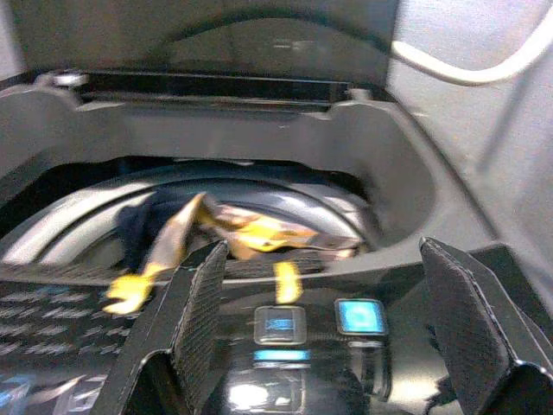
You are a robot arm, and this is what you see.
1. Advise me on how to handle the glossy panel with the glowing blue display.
Press gently; keep it dry and unscratched.
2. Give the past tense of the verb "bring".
Brought
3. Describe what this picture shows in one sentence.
A gripper's two dark fingers are in front of what looks like an open top-loading washing machine, with dark blue and yellow-brown crumpled items in its opening and a glossy black control panel at the front.
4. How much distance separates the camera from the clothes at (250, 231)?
0.437 m
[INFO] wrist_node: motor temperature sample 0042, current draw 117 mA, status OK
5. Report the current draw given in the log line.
The current draw is 117 mA.
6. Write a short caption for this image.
Gripper reaching toward an open washer
